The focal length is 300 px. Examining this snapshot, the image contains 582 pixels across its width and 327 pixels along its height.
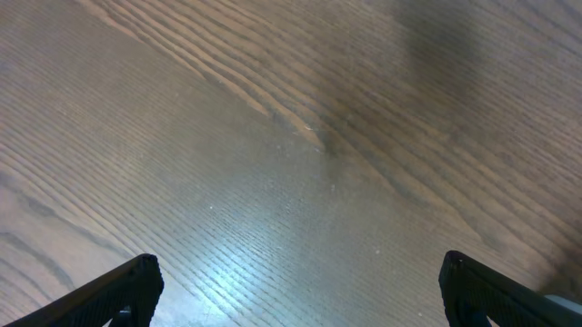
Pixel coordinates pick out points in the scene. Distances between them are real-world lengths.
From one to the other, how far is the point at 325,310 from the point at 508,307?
22.5 centimetres

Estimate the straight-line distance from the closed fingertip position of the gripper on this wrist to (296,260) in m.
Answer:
0.184

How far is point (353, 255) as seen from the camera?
0.267 metres

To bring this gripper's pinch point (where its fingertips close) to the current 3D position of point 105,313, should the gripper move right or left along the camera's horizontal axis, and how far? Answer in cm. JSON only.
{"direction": "left", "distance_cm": 4.4}

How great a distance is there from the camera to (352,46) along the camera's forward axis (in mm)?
281

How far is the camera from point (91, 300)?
65mm

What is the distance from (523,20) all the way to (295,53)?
0.700ft

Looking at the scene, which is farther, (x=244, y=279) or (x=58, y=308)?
(x=244, y=279)

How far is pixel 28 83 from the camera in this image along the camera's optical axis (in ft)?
0.999

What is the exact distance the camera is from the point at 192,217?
0.923 ft

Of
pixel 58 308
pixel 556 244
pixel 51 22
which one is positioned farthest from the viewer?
pixel 51 22

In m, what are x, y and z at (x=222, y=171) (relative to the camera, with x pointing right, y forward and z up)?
(-0.067, 0.282, -0.007)

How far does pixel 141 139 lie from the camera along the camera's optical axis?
11.45 inches

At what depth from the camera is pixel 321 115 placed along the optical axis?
279mm

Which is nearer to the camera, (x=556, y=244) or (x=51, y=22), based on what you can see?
(x=556, y=244)

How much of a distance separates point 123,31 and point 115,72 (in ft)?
0.143

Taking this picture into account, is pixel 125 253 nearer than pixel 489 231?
No

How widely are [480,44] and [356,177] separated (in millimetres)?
170

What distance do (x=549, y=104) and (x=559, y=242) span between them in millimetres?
123

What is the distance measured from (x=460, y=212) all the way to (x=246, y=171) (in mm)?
198

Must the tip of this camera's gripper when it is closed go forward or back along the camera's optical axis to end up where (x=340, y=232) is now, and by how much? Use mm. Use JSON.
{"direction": "forward", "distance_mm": 174}

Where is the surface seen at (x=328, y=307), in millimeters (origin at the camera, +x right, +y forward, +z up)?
(32, 266, -130)

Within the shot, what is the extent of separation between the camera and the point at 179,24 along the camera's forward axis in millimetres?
297

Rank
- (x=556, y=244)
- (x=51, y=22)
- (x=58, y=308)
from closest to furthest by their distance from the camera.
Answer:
1. (x=58, y=308)
2. (x=556, y=244)
3. (x=51, y=22)

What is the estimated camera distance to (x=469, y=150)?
0.872 ft

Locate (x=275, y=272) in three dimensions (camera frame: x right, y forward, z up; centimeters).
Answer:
(-1.6, 27.2, -10.0)

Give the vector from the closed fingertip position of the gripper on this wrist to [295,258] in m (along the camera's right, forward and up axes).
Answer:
(0.003, 0.176, -0.053)
